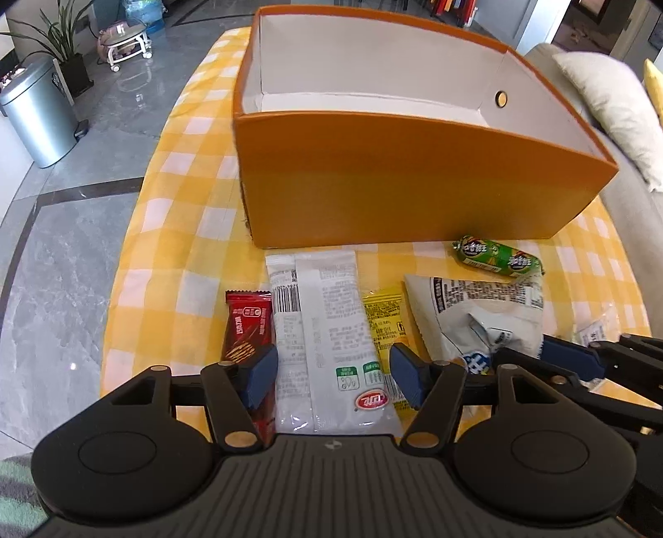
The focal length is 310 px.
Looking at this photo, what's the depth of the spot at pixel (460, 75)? 28.6 cm.
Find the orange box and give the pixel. (414, 178)
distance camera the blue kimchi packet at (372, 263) Not found.
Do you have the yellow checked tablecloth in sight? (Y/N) Y.
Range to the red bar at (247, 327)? 17.0 cm.
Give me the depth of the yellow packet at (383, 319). 18.7 cm.
